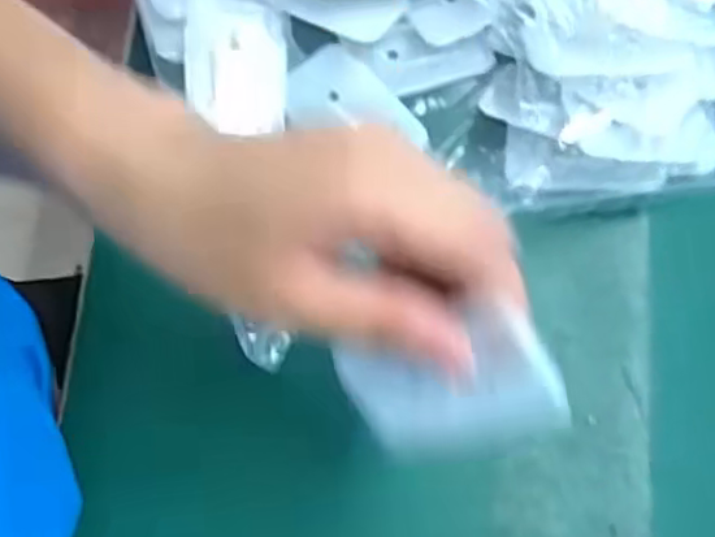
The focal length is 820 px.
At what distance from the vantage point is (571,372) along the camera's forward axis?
35.4 centimetres

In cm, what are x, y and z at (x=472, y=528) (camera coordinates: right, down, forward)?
(4.8, 10.7, 33.2)

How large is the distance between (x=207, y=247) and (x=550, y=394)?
0.358 ft

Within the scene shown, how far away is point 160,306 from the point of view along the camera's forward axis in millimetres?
347

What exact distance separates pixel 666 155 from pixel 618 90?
0.116ft

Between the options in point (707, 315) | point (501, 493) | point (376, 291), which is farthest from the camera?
point (707, 315)

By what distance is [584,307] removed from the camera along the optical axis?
1.177 feet

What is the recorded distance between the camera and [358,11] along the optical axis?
1.285 feet

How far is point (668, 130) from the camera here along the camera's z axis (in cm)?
35.8

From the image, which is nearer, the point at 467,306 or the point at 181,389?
the point at 467,306

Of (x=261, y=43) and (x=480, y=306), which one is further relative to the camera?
(x=261, y=43)

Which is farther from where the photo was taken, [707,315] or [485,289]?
[707,315]

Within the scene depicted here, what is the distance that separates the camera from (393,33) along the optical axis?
40.3cm

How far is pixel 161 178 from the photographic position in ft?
0.794

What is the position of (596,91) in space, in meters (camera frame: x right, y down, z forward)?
(0.099, -0.073, 0.350)

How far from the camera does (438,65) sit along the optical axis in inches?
15.65

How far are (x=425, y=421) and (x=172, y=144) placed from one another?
0.117 metres

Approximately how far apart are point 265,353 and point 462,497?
10.2 centimetres

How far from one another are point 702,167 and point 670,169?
0.054 feet

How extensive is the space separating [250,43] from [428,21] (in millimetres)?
86

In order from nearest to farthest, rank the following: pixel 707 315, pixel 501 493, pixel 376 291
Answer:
pixel 376 291, pixel 501 493, pixel 707 315

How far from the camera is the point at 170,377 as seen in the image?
34.9 cm

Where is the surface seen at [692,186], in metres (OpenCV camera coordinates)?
(0.149, -0.036, 0.371)
